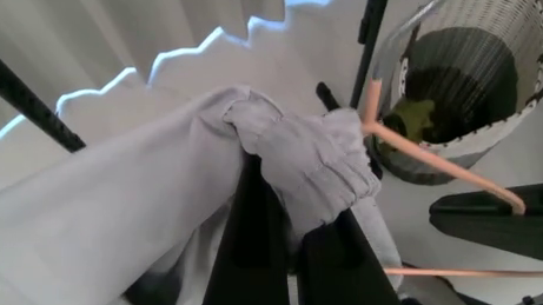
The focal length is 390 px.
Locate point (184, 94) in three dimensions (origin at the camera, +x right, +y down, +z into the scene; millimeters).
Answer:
(-332, -218, 1440)

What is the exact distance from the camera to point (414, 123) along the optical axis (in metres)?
0.796

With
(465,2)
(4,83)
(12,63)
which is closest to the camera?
(4,83)

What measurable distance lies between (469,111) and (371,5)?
64.7 cm

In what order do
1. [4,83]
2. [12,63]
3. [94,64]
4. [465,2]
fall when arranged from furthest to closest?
[94,64] > [12,63] > [465,2] > [4,83]

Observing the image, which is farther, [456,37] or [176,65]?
[176,65]

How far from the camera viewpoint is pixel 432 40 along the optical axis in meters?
1.137

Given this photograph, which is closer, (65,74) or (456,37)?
(456,37)

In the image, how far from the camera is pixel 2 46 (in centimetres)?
115.8

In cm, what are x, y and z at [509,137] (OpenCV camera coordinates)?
(78.4, -4.9, 130.5)

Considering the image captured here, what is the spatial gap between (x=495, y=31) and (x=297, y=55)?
660mm

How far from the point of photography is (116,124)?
139.7 centimetres

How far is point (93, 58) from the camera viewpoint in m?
1.344

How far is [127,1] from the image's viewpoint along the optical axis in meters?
1.228

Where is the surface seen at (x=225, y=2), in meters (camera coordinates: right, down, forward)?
(-0.169, -0.546, 1.396)

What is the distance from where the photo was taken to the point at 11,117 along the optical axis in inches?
54.58

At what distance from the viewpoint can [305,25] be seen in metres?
1.570

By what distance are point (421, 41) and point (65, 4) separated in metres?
1.068

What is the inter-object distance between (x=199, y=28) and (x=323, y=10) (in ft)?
1.708

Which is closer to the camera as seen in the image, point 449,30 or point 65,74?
point 449,30

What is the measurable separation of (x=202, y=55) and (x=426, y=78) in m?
0.833

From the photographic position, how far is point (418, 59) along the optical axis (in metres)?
1.178

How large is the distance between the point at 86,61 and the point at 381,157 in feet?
3.520
